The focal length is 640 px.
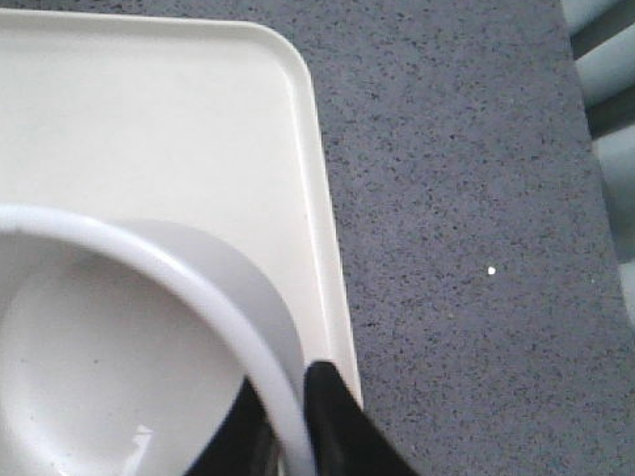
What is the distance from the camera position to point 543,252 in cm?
41.4

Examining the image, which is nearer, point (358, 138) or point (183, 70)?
point (183, 70)

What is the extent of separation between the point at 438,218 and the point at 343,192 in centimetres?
6.3

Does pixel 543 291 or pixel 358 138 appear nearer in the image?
pixel 358 138

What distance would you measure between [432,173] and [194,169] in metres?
0.14

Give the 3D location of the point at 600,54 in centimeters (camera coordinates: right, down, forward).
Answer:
(19.0, -12.4, 44.9)

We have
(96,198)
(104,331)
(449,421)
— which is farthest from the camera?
(449,421)

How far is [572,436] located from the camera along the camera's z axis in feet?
1.30

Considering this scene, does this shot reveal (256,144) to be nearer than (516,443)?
Yes

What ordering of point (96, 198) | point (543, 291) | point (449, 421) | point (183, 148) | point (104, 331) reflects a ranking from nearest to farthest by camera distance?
1. point (104, 331)
2. point (96, 198)
3. point (183, 148)
4. point (449, 421)
5. point (543, 291)

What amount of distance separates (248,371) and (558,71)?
0.41 m

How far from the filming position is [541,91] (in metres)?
0.44

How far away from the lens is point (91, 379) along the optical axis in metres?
0.17

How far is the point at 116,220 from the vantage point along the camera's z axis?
30.7 cm

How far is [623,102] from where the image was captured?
45.7cm

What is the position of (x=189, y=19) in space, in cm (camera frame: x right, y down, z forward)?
(-6.9, -11.7, 34.4)

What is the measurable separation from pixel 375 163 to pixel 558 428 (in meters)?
0.19

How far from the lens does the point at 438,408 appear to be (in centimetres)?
36.2

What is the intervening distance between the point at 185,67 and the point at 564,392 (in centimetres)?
29.1

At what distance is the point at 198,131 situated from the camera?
1.092 ft

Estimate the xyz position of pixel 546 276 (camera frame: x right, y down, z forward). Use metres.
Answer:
(0.142, 0.024, 0.411)

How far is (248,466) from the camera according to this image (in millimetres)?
81

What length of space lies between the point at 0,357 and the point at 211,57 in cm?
22.4
